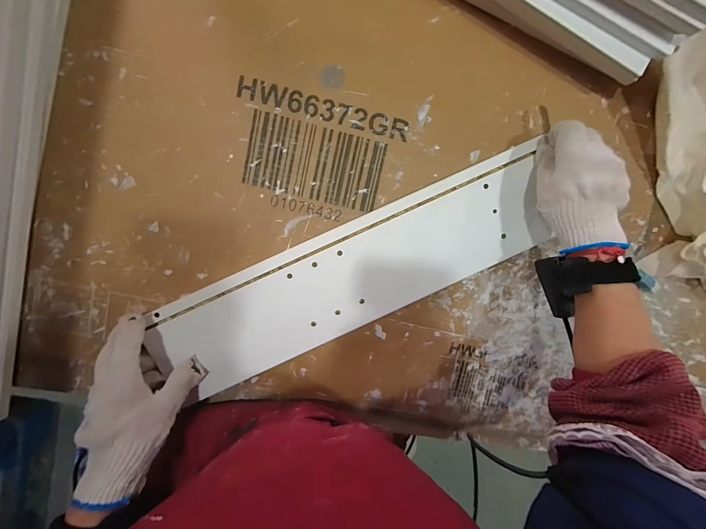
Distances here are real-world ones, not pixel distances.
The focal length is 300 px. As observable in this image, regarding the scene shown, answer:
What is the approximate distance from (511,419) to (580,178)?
0.318m

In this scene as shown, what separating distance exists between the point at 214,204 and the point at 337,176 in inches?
5.66

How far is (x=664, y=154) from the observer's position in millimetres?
353

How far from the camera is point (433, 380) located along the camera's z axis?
392 millimetres

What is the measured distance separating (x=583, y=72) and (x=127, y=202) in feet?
1.782

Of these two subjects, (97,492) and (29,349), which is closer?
(97,492)

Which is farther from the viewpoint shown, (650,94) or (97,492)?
(650,94)

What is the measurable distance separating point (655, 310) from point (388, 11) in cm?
50.6

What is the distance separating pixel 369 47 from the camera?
13.15 inches

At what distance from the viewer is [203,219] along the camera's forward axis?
0.340m

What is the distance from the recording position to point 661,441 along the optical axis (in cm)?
21.7

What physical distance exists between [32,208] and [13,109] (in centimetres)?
9.6

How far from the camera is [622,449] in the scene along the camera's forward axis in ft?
0.747

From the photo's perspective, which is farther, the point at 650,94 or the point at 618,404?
the point at 650,94

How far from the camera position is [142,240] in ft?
1.103

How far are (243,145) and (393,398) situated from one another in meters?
0.359

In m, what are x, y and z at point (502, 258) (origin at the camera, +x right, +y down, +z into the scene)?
(0.183, -0.007, 0.365)

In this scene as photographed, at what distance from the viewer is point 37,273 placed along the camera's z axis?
33.0 cm

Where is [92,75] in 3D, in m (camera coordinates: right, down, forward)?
(-0.271, -0.196, 0.311)

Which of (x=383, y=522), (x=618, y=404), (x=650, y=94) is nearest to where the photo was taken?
(x=383, y=522)

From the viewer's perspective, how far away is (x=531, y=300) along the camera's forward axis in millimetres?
390

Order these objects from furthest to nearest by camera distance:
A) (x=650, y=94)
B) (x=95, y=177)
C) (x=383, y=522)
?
1. (x=650, y=94)
2. (x=95, y=177)
3. (x=383, y=522)

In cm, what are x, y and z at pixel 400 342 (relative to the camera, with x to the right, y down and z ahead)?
(6.1, 10.0, 38.1)
